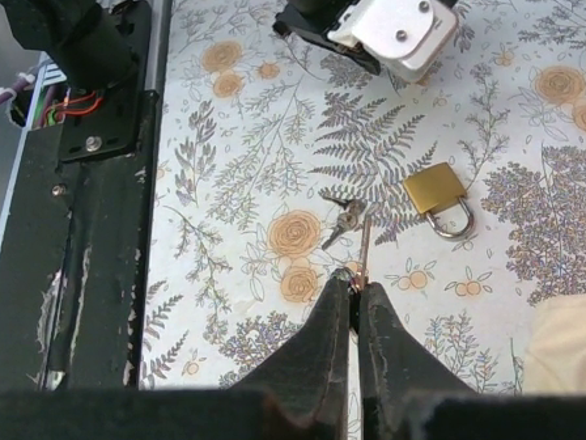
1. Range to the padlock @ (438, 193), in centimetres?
around 38.8 cm
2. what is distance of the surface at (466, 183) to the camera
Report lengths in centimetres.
around 40.1 cm
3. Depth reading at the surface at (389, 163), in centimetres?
around 42.9 cm
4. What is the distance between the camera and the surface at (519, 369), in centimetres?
around 32.6 cm
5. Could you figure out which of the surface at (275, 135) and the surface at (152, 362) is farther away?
the surface at (275, 135)
